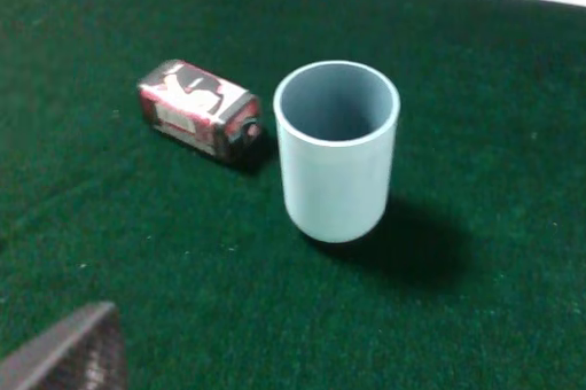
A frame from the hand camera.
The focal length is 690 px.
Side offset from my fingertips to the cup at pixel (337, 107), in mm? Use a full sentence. Lining my fingers up with the cup at pixel (337, 107) takes a sideways move of 20 millimeters to the left.
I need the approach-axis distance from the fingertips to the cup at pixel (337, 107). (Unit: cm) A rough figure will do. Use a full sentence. Counting only the direction the gripper points, the cup at pixel (337, 107) is ahead of the jaw tips by 32 centimeters.
